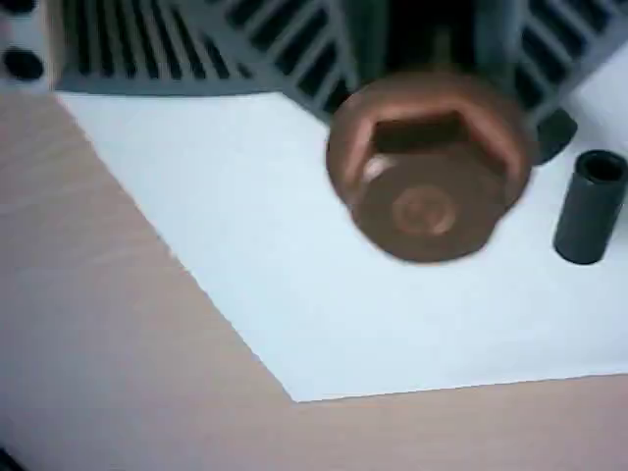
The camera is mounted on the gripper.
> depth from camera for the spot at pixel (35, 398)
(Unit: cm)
~20.1 cm
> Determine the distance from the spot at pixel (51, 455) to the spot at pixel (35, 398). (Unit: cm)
~2.6 cm
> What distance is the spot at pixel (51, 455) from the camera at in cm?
~19.3 cm
